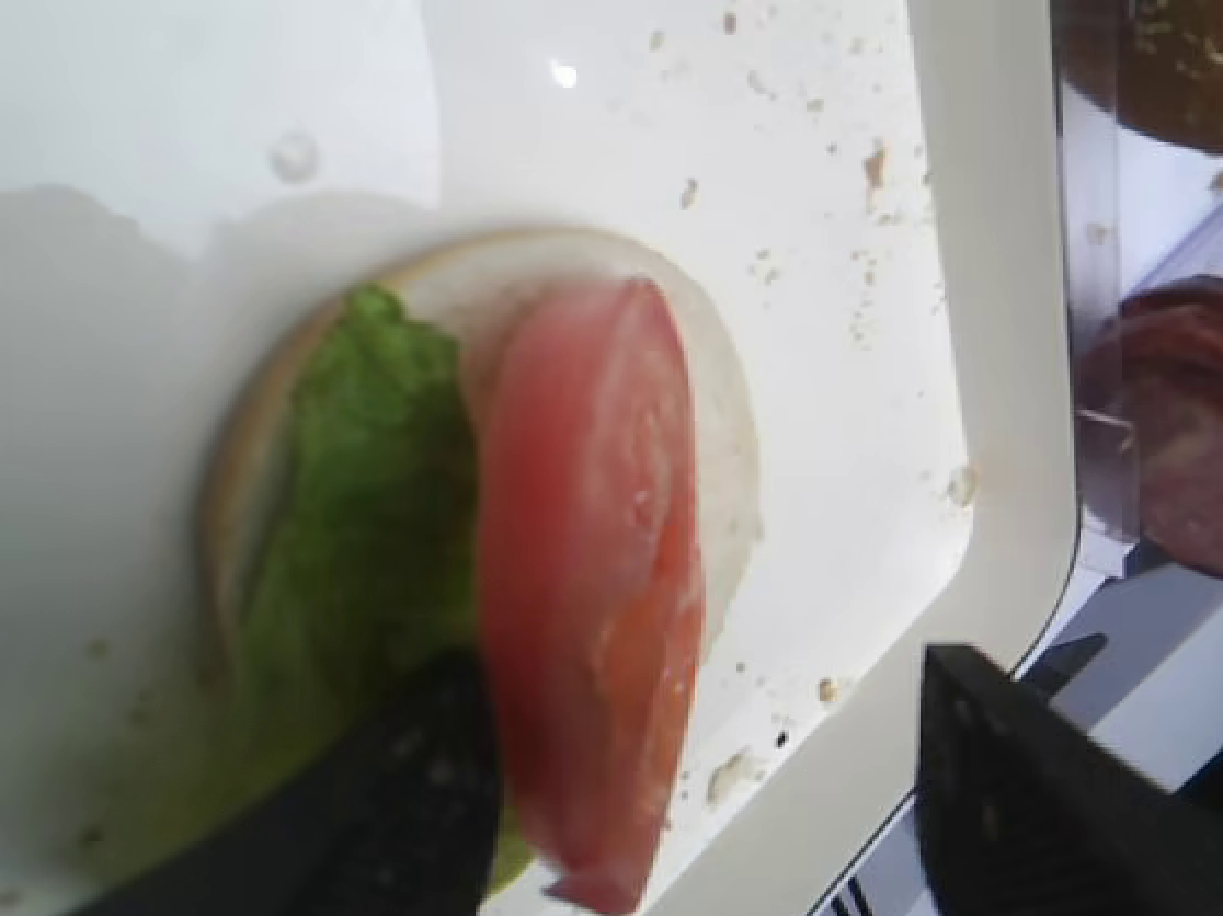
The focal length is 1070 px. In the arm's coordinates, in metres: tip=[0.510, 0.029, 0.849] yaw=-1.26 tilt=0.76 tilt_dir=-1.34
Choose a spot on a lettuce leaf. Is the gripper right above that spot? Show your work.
Lettuce leaf: at (360, 527)
Going straight down, the gripper lands at: (497, 584)
Offset right in the image ~ -0.019 m
Offset up in the image ~ 0.016 m
Image right, in the arm's axes = (cos(yaw), sin(yaw)) = (cos(-1.26), sin(-1.26)) = (0.306, -0.952)
Image up, in the arm's axes = (-sin(yaw), cos(yaw)) = (0.952, 0.306)
Move = offset right * image right + offset up * image up = -0.019 * (0.306, -0.952) + 0.016 * (0.952, 0.306) = (0.009, 0.023) m
Target = tip + move = (0.510, 0.029) + (0.009, 0.023) = (0.519, 0.052) m
Distance to move = sqrt(0.009**2 + 0.023**2) = 0.025 m
Lined up (within 0.02 m)? 0.025 >= 0.02, so no
